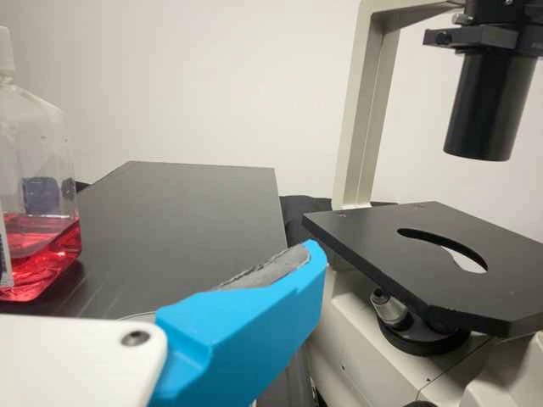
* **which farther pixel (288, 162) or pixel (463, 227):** Pixel (288, 162)
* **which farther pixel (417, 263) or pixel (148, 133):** Pixel (148, 133)
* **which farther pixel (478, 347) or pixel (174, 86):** Pixel (174, 86)
